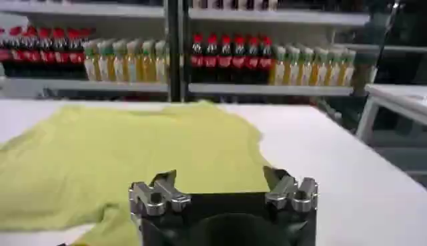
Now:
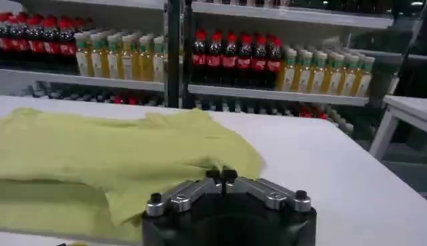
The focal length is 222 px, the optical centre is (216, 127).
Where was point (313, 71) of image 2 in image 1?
[302, 66]
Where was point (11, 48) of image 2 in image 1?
[25, 59]
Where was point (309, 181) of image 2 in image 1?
[295, 150]
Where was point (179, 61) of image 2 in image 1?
[179, 63]
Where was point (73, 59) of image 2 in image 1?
[81, 66]
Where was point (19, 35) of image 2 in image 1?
[31, 47]
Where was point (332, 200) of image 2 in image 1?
[313, 161]
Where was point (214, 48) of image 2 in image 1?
[210, 50]
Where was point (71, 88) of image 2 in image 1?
[79, 93]
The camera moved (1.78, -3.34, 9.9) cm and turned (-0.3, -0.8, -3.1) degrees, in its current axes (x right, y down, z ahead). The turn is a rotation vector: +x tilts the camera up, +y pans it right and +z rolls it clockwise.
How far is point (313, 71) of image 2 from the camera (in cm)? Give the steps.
Same point in image 1: (302, 66)
Lens distortion: small
With the camera's turn undone = (302, 66) rotated by (0.3, 0.8, 3.1) degrees = (309, 69)
Parallax in x = 309 − 313 = -4 px, too small to triangulate
Depth ≈ 104.2 cm
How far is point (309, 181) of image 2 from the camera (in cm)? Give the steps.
Same point in image 1: (295, 150)
Lens distortion: small
With the camera's turn undone = (295, 150) rotated by (0.3, 0.8, 3.1) degrees = (297, 153)
Parallax in y = 153 − 181 = -28 px
Pixels from centre = 153 − 127 = 26 px
Depth = (focal length × move down − pixels from centre × move ahead) ÷ parallax = (222 × (-3.34) − 26 × 9.9) ÷ (-28) = (-741.48 − 257.4) ÷ (-28) = -998.88 ÷ (-28) = 35.7 cm
